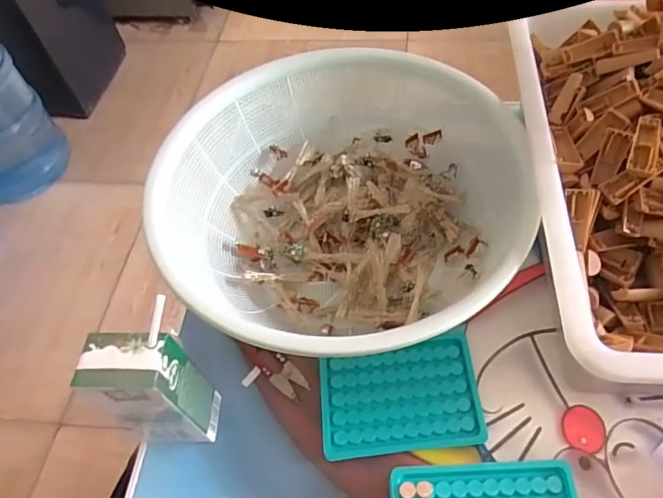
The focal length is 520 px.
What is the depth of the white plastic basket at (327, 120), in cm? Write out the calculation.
Opposite edges: (143, 207), (540, 207)
Physical size ≈ 38.2 cm
Size in the image = 540 − 143 = 397 px
Distance = focal length × physical size / size in the image = 520 × 38.2 / 397 = 50.0 cm
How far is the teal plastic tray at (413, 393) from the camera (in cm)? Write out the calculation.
Opposite edges: (322, 419), (477, 385)
Physical size ≈ 13.3 cm
Size in the image = √((477 − 322)² + (419 − 385)²) = 159 px
Distance = focal length × physical size / size in the image = 520 × 13.3 / 159 = 43.5 cm
